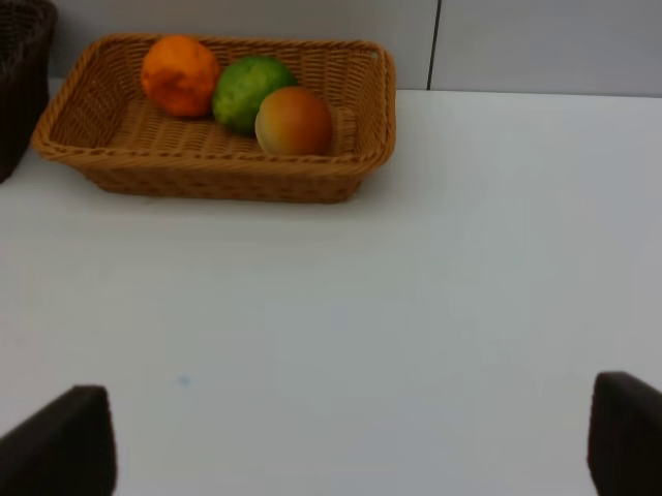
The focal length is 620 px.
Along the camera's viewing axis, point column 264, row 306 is 48 centimetres out.
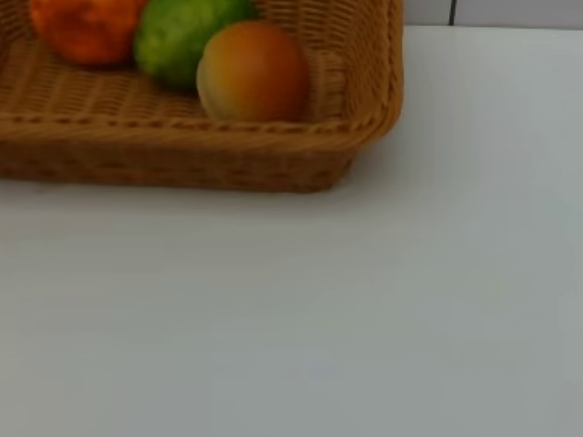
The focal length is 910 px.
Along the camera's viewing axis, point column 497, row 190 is 56 centimetres out.
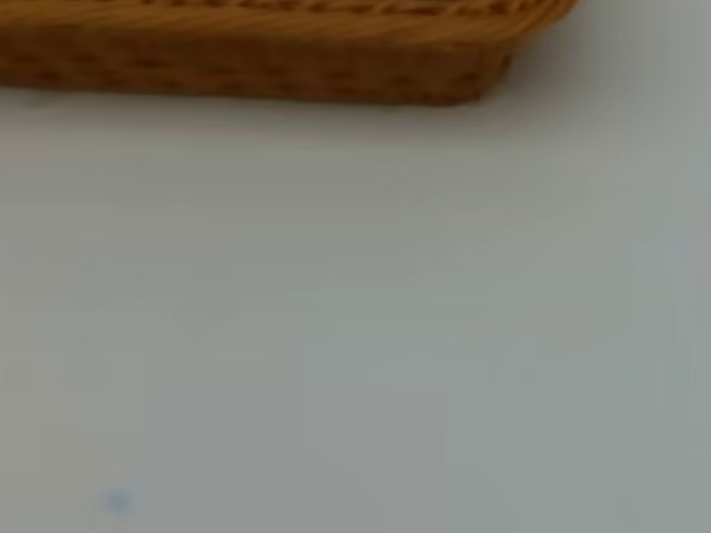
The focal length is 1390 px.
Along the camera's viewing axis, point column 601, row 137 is 54 centimetres out.
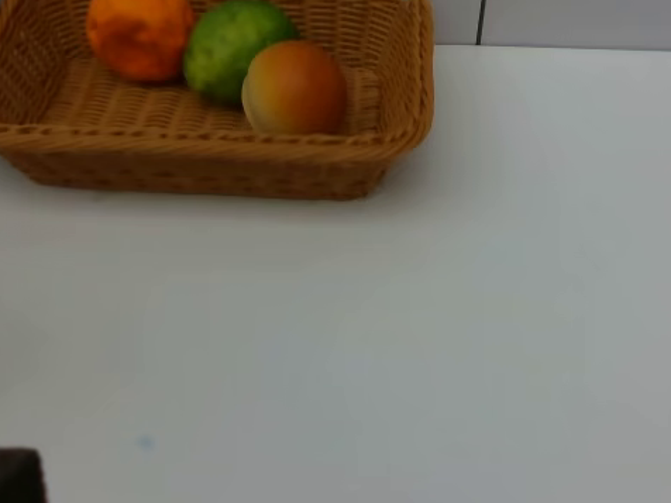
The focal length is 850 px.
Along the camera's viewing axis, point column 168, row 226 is 54 centimetres out.
